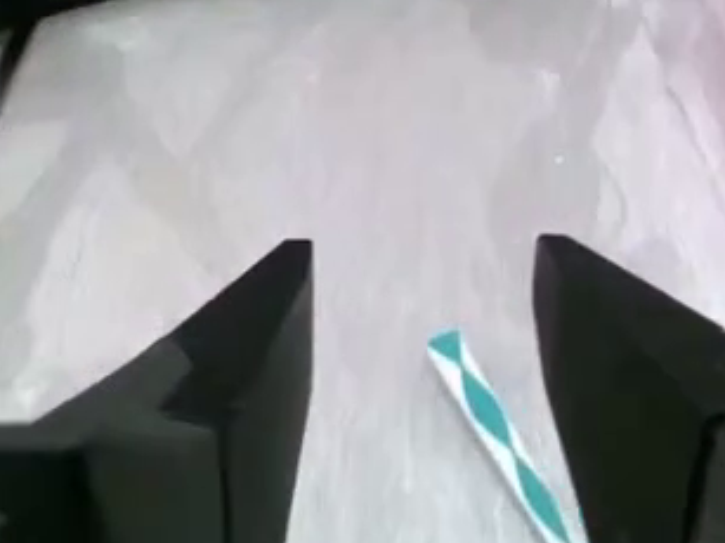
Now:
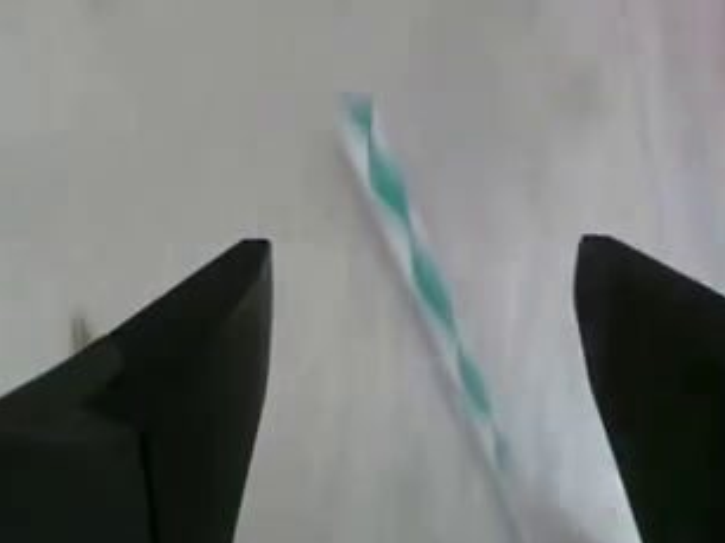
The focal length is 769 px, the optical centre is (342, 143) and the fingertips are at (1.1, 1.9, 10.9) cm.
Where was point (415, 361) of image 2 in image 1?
out of view
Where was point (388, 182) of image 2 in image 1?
[484, 404]
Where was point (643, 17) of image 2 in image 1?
[683, 205]
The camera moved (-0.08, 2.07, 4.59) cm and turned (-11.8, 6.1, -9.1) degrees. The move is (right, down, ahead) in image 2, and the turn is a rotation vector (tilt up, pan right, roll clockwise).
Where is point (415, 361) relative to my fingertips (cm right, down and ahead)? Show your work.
Same point in image 1: out of view, so can't triangulate
Depth by eye ≈ 22.5 cm
Right of the camera = (x − centre x) × depth / focal length = (415 − 342) × 22.5 / 769 = 2.1 cm
Down from the camera = (y − centre y) × depth / focal length = (361 − 143) × 22.5 / 769 = 6.4 cm
Offset = (right, down, depth) − fingertips = (2.1, 6.4, 22.5) − (1.1, 1.9, 10.9) = (1.0, 4.5, 11.6) cm
Between the fingers? no
